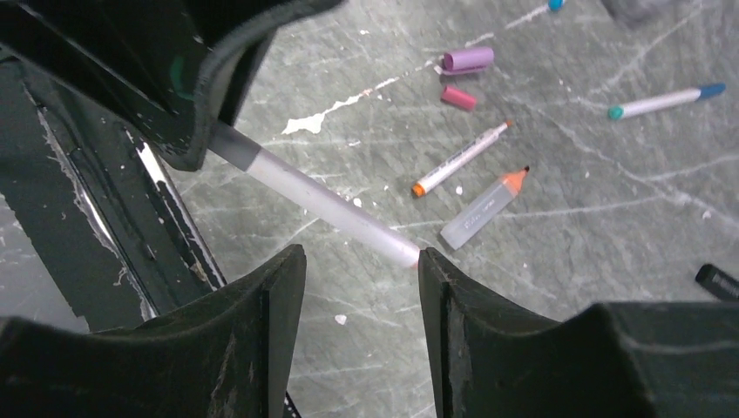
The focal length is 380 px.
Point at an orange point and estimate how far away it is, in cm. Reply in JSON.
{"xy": [478, 210], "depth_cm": 34.2}
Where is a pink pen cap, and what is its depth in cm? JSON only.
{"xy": [459, 97], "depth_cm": 34.0}
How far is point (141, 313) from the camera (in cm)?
31.5
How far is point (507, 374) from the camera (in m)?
0.054
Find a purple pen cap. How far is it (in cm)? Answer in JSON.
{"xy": [467, 59], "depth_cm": 32.8}
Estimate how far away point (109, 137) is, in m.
0.312
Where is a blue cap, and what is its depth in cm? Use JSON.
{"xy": [712, 91], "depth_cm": 37.4}
